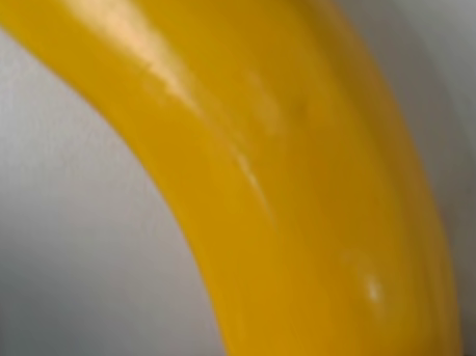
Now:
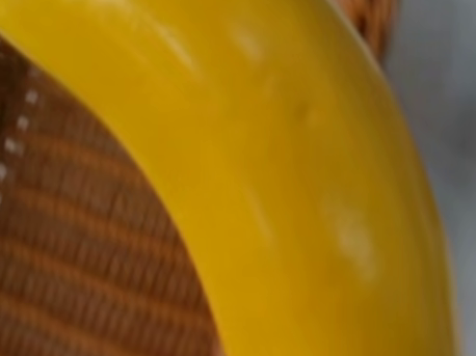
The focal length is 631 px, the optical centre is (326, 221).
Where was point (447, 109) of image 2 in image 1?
out of view
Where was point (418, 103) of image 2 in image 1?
out of view
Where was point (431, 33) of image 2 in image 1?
out of view
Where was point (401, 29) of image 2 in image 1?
out of view
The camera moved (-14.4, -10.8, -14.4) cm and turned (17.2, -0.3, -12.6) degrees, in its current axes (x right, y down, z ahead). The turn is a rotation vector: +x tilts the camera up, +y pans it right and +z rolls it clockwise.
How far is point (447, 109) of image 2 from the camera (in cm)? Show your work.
Match in image 1: out of view, so can't triangulate
Depth ≈ 27.3 cm
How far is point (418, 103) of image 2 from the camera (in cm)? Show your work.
Match in image 1: out of view, so can't triangulate
Depth ≈ 27.5 cm
